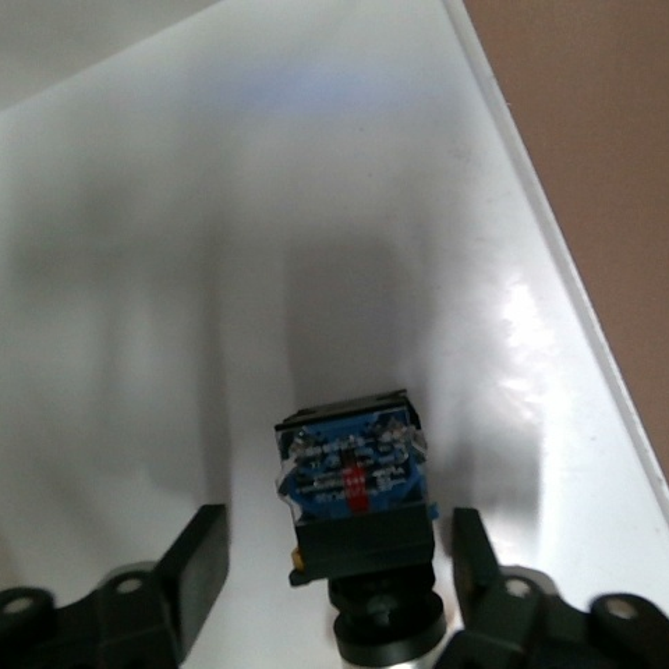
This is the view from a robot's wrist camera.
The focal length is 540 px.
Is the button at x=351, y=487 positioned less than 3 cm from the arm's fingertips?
No.
